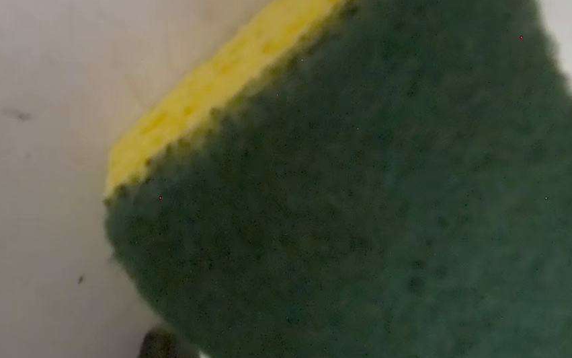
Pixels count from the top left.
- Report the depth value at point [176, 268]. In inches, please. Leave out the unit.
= 2.5
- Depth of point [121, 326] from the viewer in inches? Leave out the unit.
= 3.7
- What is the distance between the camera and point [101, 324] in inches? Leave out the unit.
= 3.6
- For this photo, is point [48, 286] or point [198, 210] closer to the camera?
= point [198, 210]
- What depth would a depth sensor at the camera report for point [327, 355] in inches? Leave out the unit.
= 3.3
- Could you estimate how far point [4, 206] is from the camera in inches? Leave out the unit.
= 2.7
